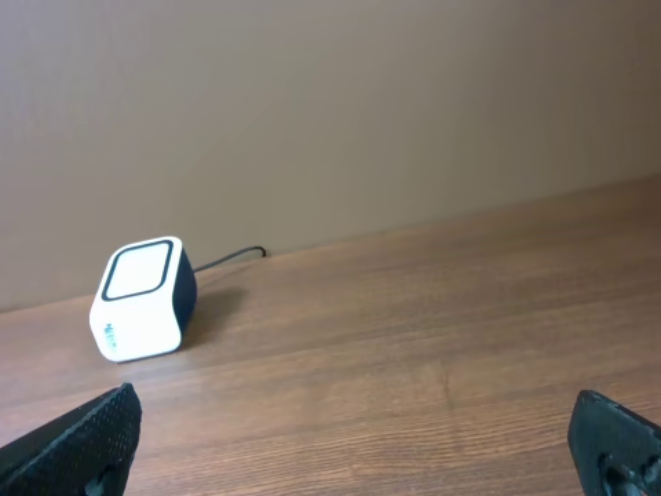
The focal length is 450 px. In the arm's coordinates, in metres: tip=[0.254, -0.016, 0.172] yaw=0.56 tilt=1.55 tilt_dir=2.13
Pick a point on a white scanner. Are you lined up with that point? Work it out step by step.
White scanner: at (139, 298)
Spot straight below the gripper: below the image
Gap right in the image ≈ -0.252 m
Gap up in the image ≈ 0.316 m
Image right, in the arm's axes = (cos(yaw), sin(yaw)) = (cos(0.56), sin(0.56)) = (0.847, 0.531)
Image up, in the arm's axes = (-sin(yaw), cos(yaw)) = (-0.531, 0.847)
Move = gap right * image right + gap up * image up = -0.252 * (0.847, 0.531) + 0.316 * (-0.531, 0.847) = (-0.381, 0.134) m
Target = tip + move = (0.254, -0.016) + (-0.381, 0.134) = (-0.127, 0.118) m
Distance to move = sqrt((-0.381)^2 + 0.134^2) = 0.404 m
Lined up (within 0.02 m)? 0.404 >= 0.02, so no
